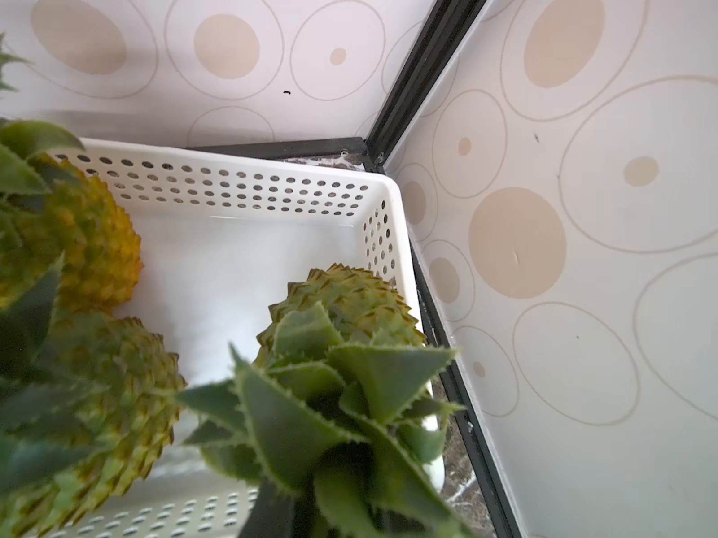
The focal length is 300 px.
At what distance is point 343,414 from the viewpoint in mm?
79

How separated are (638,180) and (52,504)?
14.56 inches

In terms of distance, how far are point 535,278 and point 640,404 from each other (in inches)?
4.46

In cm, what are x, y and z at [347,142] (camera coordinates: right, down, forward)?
(-1.8, -16.7, 42.6)

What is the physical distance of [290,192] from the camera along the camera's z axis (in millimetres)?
297

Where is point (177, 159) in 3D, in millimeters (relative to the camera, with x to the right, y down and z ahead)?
(-149, -84, 235)

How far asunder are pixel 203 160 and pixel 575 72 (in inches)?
11.73

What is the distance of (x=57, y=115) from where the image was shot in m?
0.266

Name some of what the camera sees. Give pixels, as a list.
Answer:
- pineapple [350,302]

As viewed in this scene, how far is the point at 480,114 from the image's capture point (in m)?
0.319

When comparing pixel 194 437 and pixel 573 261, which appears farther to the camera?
pixel 573 261

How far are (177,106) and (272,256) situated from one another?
0.178m

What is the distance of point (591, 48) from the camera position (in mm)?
229

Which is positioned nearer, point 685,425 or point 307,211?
point 685,425

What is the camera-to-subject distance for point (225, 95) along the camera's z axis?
0.310m

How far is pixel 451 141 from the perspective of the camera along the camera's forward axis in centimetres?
35.8

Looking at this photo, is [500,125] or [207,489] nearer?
[207,489]

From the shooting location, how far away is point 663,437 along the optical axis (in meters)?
0.238
